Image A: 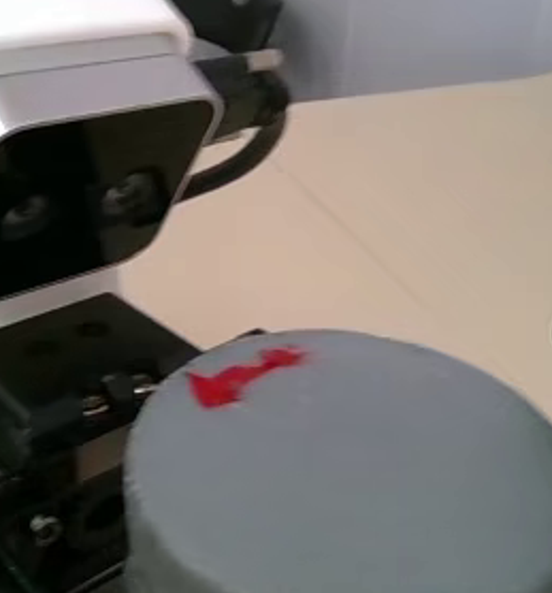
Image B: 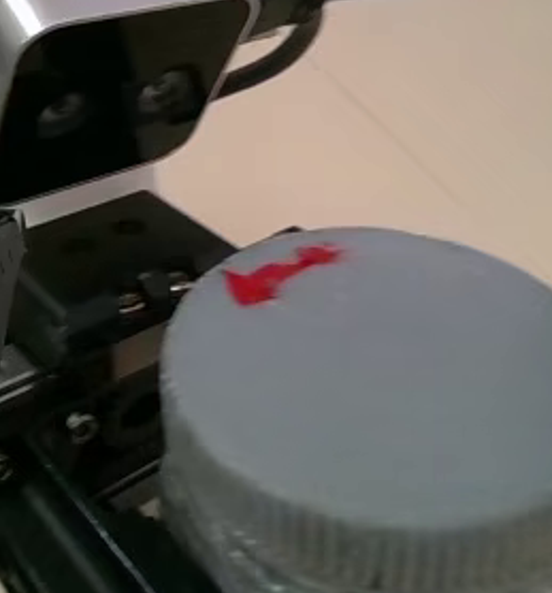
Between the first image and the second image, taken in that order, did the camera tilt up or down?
down
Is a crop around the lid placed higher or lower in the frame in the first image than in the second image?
lower
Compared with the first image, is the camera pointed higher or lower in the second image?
lower
